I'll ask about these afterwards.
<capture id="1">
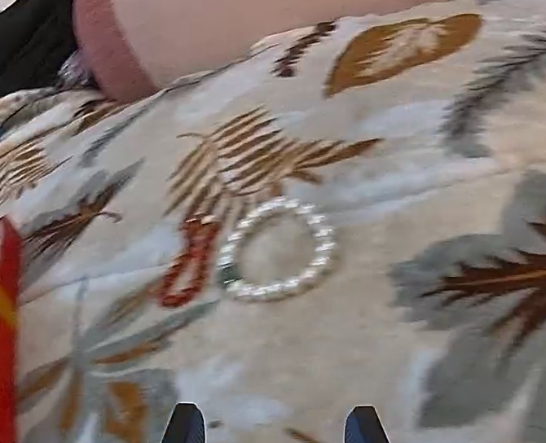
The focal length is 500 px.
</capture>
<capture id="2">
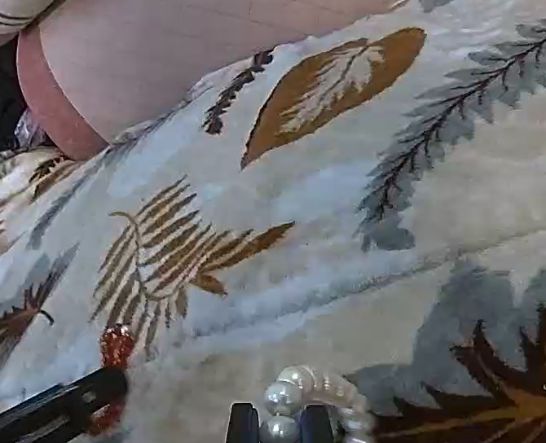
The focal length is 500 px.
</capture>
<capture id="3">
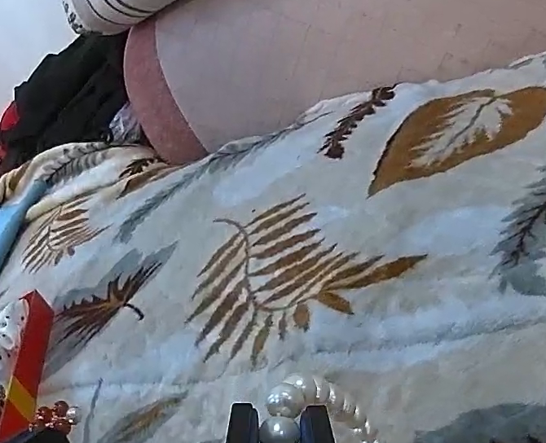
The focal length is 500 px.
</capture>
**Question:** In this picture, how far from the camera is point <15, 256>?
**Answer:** 60.3 centimeters

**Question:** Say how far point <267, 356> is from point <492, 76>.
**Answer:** 32.4 centimeters

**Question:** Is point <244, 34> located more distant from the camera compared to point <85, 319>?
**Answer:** yes

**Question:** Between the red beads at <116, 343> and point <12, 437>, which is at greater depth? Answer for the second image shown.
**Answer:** the red beads at <116, 343>

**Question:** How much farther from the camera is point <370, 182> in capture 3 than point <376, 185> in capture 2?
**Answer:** 8.2 centimeters

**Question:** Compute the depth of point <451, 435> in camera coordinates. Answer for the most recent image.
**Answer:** 17.9 centimeters

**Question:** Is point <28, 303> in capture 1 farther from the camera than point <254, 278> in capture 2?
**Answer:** yes

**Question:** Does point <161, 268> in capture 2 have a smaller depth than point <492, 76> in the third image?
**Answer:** yes

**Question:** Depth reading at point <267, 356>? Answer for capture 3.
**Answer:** 26.1 centimeters

